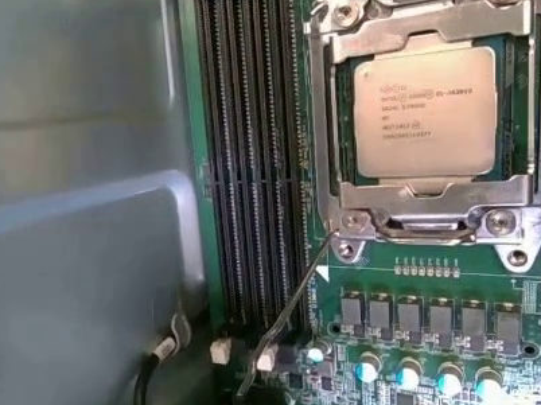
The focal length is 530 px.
Seen by the camera, which item is not farther right, the cpu seen at (424,112) or the socket lever seen at (294,302)?
The socket lever
To set a block down between the socket lever seen at (294,302) and the cpu seen at (424,112) in the image, which side of the cpu seen at (424,112) should it go on, right or left?
Left
